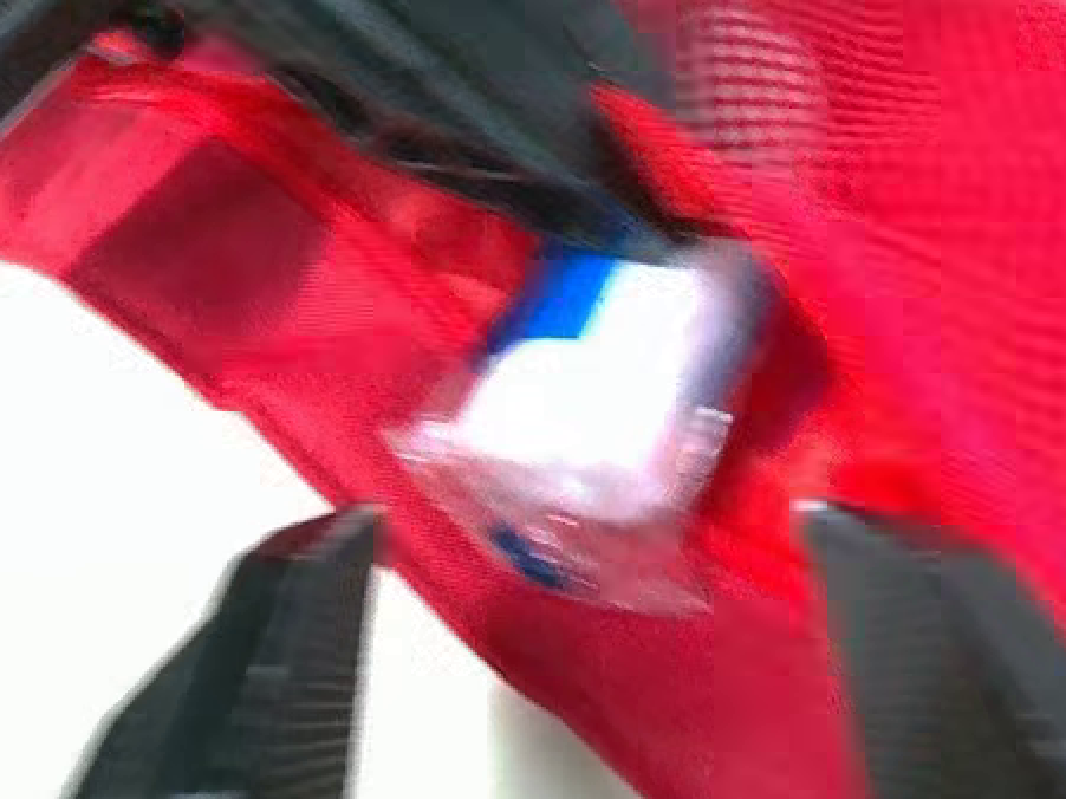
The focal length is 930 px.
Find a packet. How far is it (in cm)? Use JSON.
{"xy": [594, 405], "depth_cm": 11.4}
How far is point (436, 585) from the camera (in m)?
0.139
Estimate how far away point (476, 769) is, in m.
0.127
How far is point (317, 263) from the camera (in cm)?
16.8
